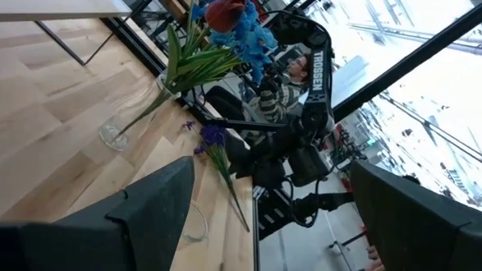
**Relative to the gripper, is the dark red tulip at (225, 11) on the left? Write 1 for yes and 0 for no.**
1

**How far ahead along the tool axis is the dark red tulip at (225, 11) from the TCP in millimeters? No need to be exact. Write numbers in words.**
two hundred twenty millimetres

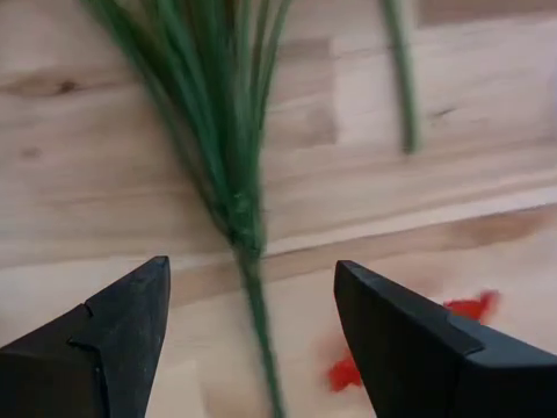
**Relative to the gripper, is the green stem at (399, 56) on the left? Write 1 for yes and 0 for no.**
0

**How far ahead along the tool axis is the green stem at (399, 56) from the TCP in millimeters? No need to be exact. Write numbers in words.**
ninety millimetres

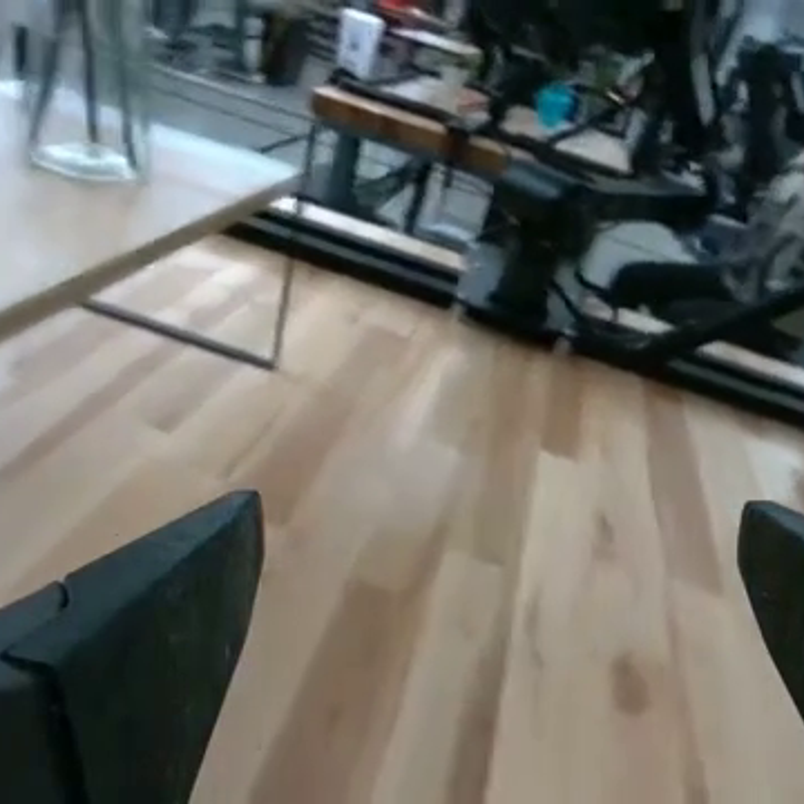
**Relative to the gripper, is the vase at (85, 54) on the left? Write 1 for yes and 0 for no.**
1

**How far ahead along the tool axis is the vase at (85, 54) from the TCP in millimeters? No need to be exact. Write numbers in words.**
two hundred sixty-eight millimetres

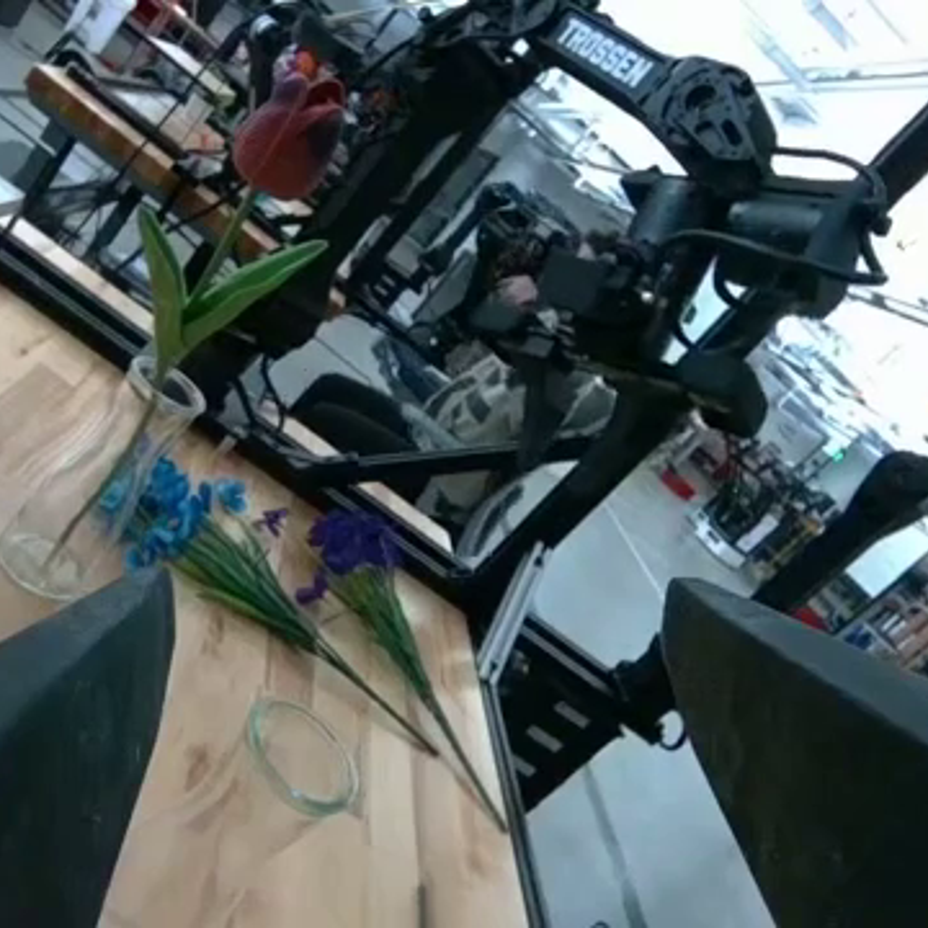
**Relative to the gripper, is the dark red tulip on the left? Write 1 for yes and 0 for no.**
1

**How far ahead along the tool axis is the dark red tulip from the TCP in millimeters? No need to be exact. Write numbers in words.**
two hundred thirty-nine millimetres

